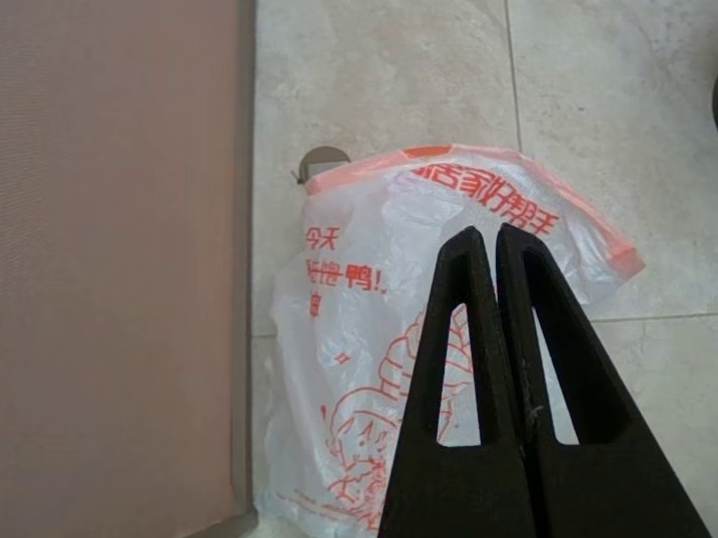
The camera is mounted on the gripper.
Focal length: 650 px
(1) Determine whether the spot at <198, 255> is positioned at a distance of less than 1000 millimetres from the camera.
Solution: yes
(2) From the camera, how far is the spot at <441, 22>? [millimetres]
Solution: That's 781 millimetres.
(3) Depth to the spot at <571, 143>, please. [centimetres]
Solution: The camera is 73.2 centimetres from the spot at <571, 143>.
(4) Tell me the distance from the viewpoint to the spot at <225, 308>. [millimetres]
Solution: The spot at <225, 308> sits about 593 millimetres away.
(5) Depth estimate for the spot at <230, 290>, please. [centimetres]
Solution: 60.7 centimetres or so.
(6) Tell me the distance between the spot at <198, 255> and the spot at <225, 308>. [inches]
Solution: ~2.6 inches
